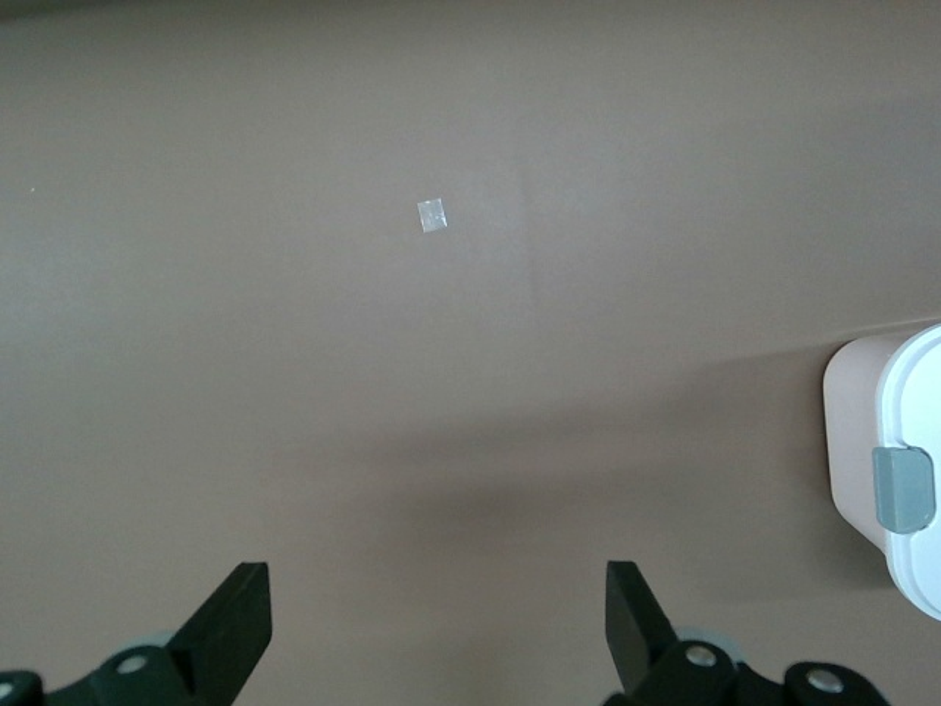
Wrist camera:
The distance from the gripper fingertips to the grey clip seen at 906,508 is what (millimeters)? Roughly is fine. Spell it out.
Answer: four hundred fourteen millimetres
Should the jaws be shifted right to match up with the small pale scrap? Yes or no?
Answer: no
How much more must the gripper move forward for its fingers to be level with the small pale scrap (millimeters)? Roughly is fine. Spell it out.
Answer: four hundred six millimetres
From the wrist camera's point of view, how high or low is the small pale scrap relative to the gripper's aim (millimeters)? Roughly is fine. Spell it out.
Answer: up one hundred seventy-three millimetres
